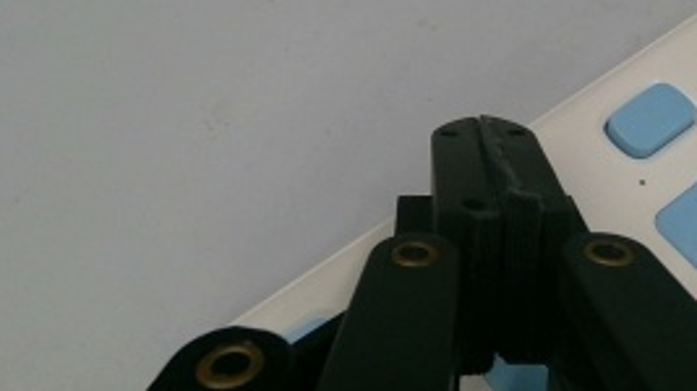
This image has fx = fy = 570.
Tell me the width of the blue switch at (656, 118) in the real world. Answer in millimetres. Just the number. 11
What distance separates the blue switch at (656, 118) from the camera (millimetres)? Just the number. 111
